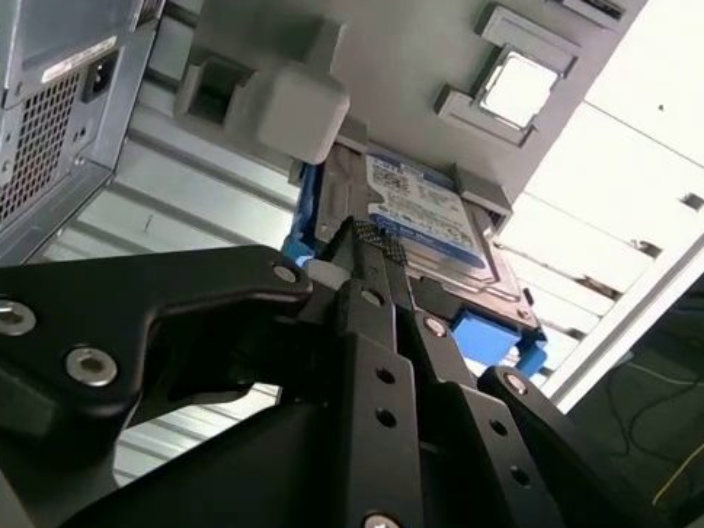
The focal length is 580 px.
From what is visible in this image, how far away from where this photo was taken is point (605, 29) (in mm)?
322

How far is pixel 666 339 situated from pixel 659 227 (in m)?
1.198

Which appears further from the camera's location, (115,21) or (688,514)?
(688,514)

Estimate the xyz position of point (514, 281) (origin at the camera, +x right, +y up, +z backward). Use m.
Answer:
(0.074, -0.008, -0.269)

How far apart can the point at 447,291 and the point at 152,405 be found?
159mm

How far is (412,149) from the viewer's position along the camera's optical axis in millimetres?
356

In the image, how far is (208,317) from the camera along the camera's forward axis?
0.095 m

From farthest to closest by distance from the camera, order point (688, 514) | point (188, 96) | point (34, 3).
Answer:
point (688, 514)
point (188, 96)
point (34, 3)

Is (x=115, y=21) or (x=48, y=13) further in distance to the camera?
(x=115, y=21)

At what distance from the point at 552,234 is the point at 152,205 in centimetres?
27.0

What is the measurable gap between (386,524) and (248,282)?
0.171 feet

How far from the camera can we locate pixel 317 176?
284mm

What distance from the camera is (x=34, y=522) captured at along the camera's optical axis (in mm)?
60

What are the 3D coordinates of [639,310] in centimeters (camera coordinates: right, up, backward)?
(20.9, -3.4, -42.5)

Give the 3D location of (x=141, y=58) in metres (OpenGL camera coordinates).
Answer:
(-0.120, 0.117, -0.328)

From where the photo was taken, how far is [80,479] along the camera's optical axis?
67 millimetres

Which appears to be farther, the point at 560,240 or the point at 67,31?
the point at 560,240

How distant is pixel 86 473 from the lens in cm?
6.8

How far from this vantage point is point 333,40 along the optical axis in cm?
28.3

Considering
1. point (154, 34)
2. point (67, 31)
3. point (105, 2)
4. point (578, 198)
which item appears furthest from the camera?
point (578, 198)

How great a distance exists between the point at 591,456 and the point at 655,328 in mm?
1481

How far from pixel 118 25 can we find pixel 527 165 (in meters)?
0.241

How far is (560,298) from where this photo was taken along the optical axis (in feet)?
1.384
